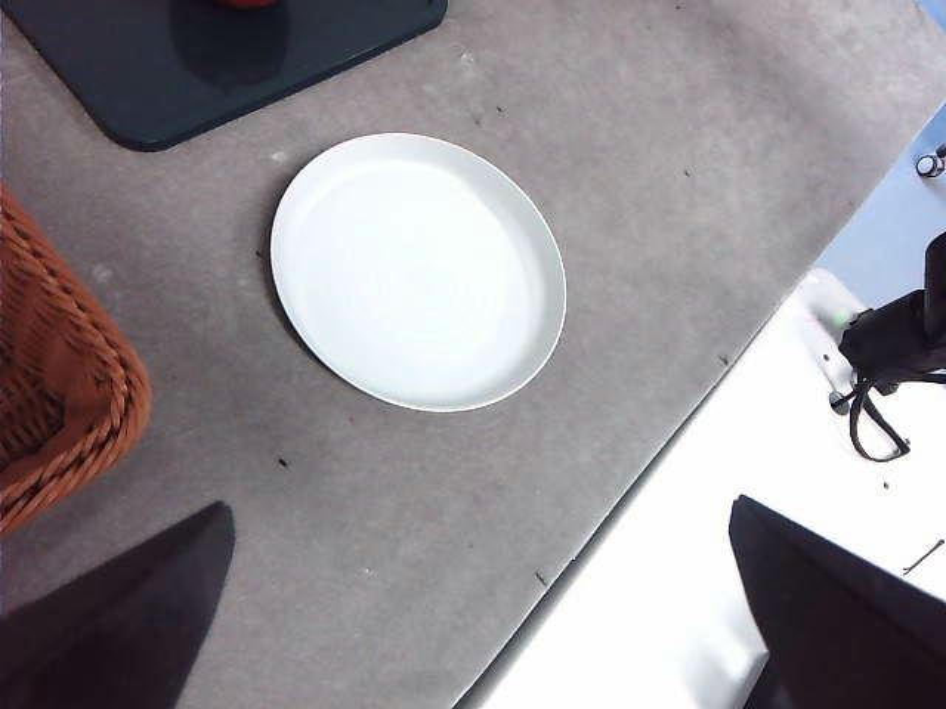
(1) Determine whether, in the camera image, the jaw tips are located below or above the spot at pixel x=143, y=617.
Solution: Above
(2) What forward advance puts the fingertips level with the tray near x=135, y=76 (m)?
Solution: 0.320 m
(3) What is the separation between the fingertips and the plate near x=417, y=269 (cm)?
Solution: 31.5 cm
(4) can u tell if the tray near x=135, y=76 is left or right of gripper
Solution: Left
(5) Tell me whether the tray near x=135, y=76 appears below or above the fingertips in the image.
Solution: Above
